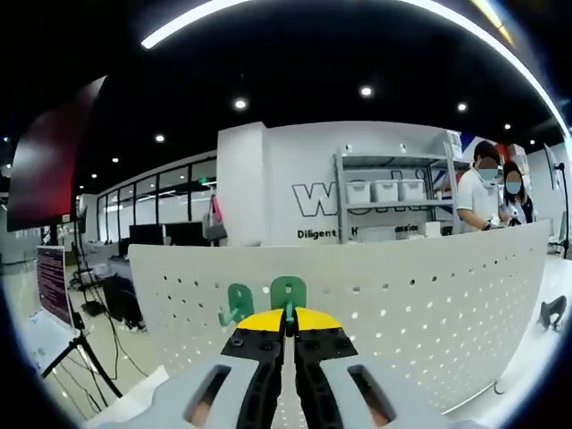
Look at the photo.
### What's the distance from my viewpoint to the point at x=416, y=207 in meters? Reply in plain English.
The point at x=416, y=207 sits about 2.3 metres away.

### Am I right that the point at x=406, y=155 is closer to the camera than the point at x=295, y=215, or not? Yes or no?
Yes.

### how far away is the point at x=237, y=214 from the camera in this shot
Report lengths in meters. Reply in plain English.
The point at x=237, y=214 sits about 2.4 metres away.

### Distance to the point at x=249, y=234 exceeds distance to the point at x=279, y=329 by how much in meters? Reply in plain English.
by 2.3 metres

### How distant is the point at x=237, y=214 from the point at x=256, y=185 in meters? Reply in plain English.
~0.5 metres

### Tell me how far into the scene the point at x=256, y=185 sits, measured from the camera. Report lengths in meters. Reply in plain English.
2.4 metres.

